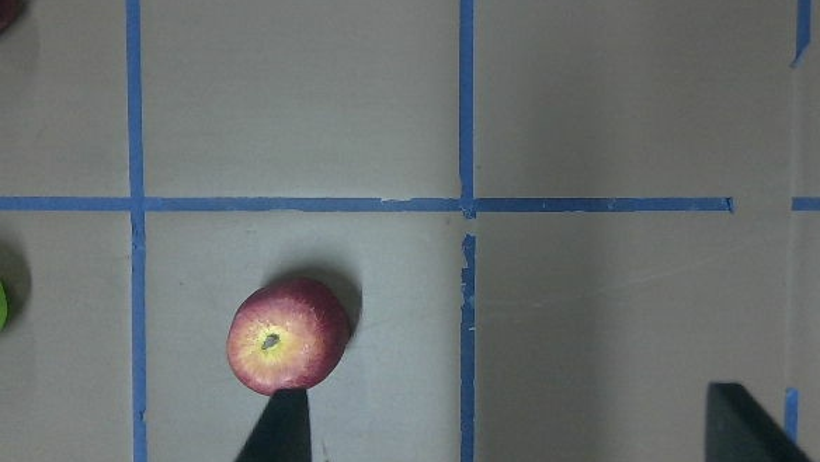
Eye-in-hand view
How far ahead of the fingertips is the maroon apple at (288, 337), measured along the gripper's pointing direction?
0.251 metres in the pointing direction.
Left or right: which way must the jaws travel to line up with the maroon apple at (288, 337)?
The maroon apple at (288, 337)? left.
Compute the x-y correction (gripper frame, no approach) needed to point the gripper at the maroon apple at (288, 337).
It's 0.120 metres to the left and 0.082 metres down in the gripper's frame.
